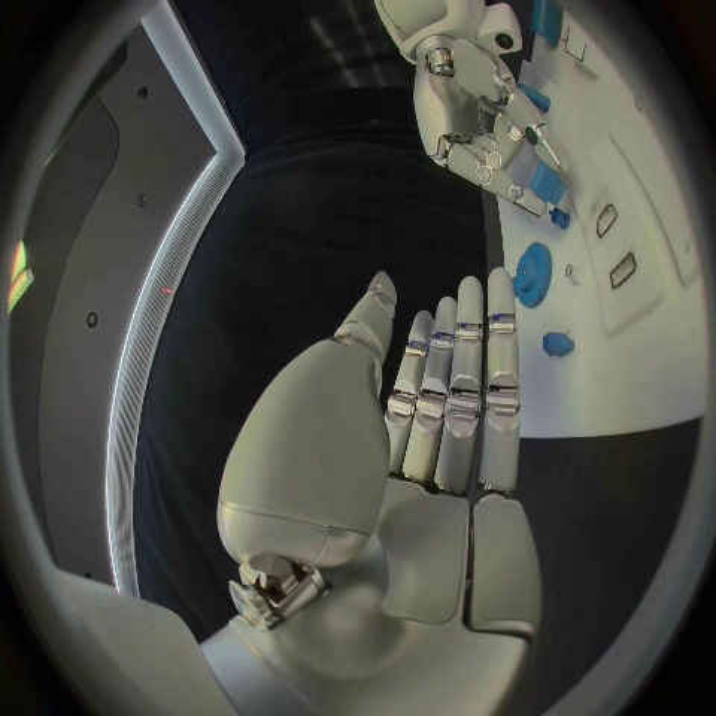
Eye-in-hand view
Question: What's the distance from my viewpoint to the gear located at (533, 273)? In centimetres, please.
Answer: The gear located at (533, 273) appears at a camera distance of 17.0 cm.

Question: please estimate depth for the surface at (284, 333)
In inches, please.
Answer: The surface at (284, 333) sits 26.1 in from the camera.

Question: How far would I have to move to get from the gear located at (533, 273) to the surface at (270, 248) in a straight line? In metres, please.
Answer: The actual distance between the gear located at (533, 273) and the surface at (270, 248) is close to 0.883 m.

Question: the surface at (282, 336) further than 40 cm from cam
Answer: yep

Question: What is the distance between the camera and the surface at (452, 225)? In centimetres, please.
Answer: In this image, the depth of the surface at (452, 225) is roughly 63.0 cm.

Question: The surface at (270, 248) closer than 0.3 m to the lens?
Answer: nope

